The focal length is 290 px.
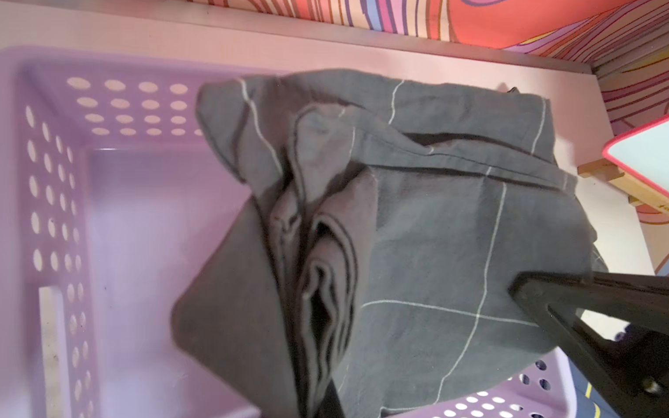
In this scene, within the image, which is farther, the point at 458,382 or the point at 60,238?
the point at 458,382

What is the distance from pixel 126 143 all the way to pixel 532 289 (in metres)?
0.263

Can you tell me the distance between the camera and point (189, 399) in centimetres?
18.0

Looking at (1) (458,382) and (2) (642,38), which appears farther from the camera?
(2) (642,38)

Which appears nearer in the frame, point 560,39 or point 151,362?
point 151,362

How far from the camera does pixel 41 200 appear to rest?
0.385 ft

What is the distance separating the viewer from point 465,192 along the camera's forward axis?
16.6cm

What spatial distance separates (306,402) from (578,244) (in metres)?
0.182

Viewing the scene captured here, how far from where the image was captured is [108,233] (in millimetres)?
173

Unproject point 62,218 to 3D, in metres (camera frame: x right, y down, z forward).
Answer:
(-0.140, 0.005, 0.136)

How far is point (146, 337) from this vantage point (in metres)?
0.174

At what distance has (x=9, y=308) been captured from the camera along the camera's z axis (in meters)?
0.092

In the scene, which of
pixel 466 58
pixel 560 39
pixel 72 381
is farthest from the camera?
pixel 560 39

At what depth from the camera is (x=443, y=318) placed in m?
0.179

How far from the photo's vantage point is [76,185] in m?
0.159

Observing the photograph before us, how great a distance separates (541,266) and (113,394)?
26.3 centimetres

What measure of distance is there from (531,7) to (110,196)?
0.519 metres

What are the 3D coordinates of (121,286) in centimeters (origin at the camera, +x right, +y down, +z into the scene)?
(-13.6, 4.6, 17.2)

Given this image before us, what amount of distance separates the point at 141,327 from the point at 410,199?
17.8 centimetres

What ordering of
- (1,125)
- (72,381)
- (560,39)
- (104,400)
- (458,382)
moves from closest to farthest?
1. (1,125)
2. (72,381)
3. (104,400)
4. (458,382)
5. (560,39)

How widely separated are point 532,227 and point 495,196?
28 millimetres

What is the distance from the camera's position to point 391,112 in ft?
0.474

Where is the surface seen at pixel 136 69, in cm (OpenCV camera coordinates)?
(-9.5, -6.3, 13.3)
